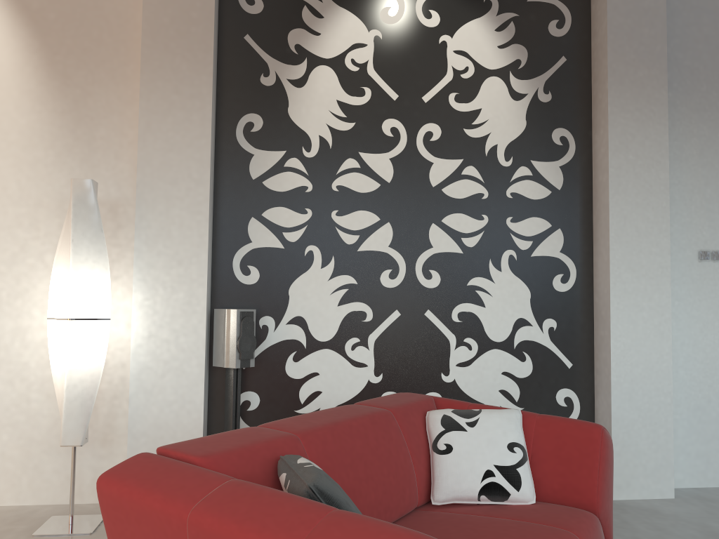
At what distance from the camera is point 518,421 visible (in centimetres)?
255

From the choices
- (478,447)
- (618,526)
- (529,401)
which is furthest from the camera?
(529,401)

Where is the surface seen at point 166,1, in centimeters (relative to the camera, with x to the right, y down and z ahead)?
(-110, -153, 355)

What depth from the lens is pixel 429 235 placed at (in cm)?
387

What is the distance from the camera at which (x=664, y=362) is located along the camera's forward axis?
12.5ft

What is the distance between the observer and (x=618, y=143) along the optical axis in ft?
12.7

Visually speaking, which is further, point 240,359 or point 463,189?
point 463,189

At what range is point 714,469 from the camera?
159 inches

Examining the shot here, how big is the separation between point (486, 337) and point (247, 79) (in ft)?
7.09

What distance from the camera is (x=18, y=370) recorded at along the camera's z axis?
352cm

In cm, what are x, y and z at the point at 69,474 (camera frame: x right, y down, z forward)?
(-164, 116, 352)

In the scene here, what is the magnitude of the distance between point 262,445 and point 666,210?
312 centimetres

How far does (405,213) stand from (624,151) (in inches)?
55.4

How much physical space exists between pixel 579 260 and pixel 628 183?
55cm

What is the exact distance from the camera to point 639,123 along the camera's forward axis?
3881mm

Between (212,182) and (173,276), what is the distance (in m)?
0.60

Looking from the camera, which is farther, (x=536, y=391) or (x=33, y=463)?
(x=536, y=391)

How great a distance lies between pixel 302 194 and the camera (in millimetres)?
3785

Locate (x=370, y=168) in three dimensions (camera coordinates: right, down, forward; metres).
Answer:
(0.07, -0.63, 3.85)

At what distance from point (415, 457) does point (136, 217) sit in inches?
80.7

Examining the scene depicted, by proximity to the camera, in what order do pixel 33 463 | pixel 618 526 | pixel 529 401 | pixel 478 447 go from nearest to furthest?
pixel 478 447
pixel 618 526
pixel 33 463
pixel 529 401

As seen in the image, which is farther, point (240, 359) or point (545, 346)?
point (545, 346)

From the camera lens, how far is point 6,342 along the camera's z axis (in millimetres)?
3519
